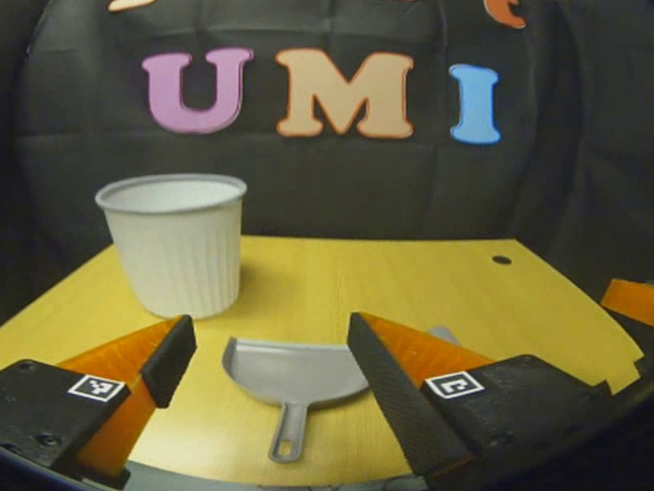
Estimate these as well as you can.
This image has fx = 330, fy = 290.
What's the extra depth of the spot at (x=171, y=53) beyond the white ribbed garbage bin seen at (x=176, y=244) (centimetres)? about 13.1 cm
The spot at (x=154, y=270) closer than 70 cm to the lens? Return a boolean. true
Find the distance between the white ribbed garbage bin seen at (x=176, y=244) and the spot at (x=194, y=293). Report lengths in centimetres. about 9.1 cm
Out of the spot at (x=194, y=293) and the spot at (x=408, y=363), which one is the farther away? the spot at (x=194, y=293)
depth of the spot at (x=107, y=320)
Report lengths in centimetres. about 39.8 cm
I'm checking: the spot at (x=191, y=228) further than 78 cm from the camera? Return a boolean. false
